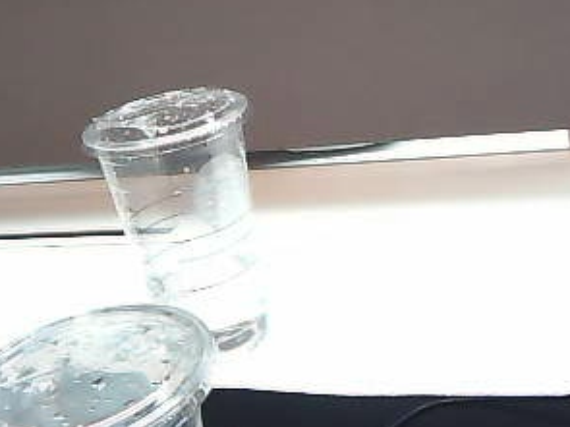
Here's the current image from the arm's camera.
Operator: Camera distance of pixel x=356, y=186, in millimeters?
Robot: 737 millimeters.
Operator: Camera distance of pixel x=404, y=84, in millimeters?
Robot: 731 millimeters.
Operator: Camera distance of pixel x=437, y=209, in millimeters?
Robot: 661 millimeters.
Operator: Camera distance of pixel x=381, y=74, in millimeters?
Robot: 733 millimeters.
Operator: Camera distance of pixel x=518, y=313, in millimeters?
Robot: 509 millimeters.
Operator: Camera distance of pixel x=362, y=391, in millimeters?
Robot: 468 millimeters.
